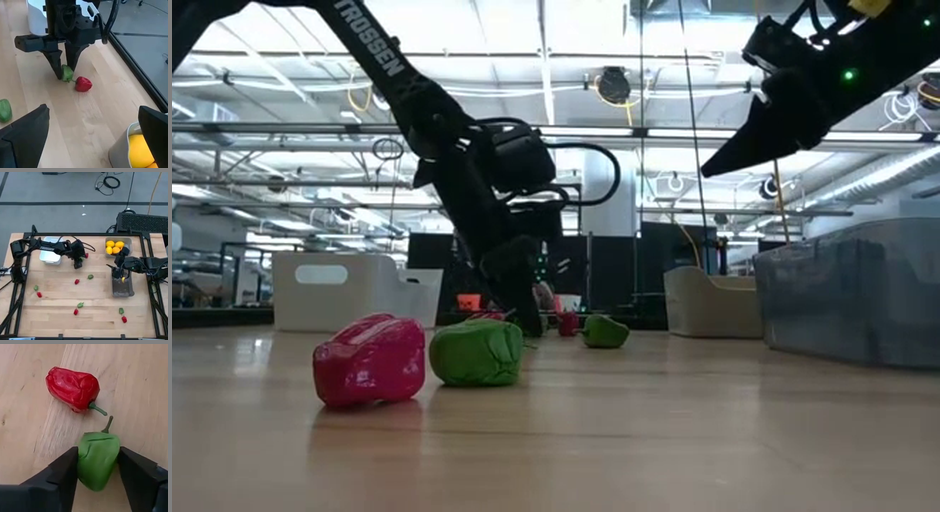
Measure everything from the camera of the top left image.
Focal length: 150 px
To line up with the green pepper located at (x=66, y=73), the gripper must shift left.
To be level with the green pepper located at (x=66, y=73), the gripper must still advance 0.227 m.
